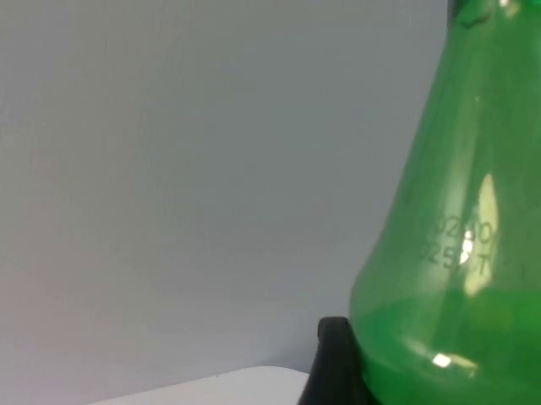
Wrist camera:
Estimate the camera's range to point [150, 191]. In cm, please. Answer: Approx. 29.4 cm.
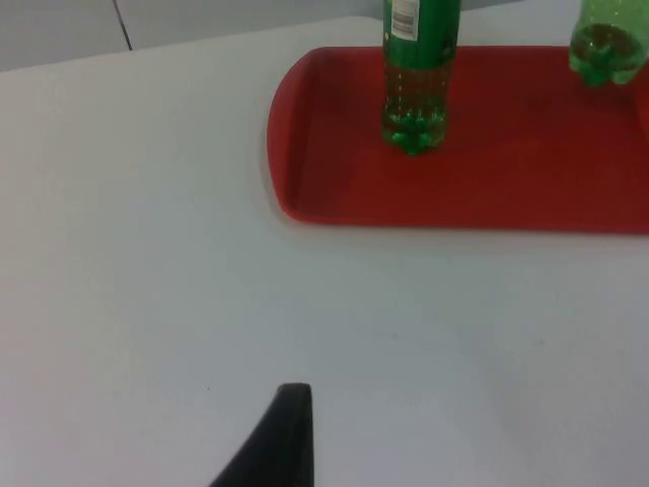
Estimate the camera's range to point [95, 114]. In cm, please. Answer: Approx. 64.2 cm.
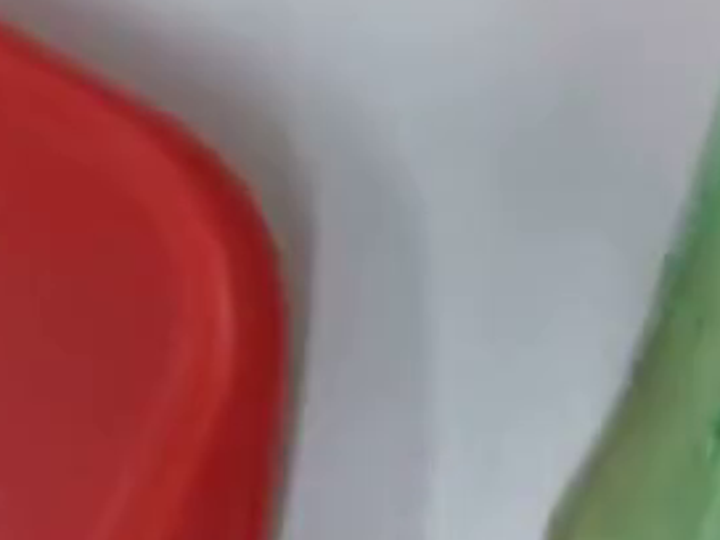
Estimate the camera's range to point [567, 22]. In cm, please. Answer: Approx. 18.8 cm.
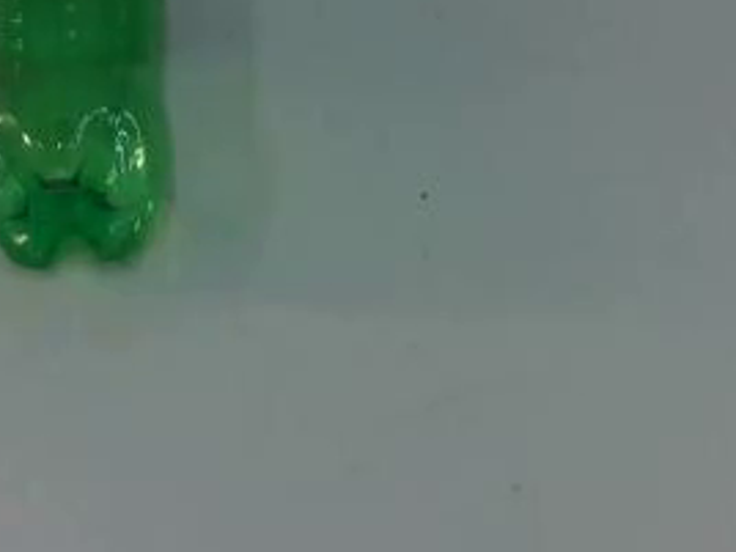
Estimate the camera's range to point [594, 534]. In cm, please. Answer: Approx. 45.4 cm.
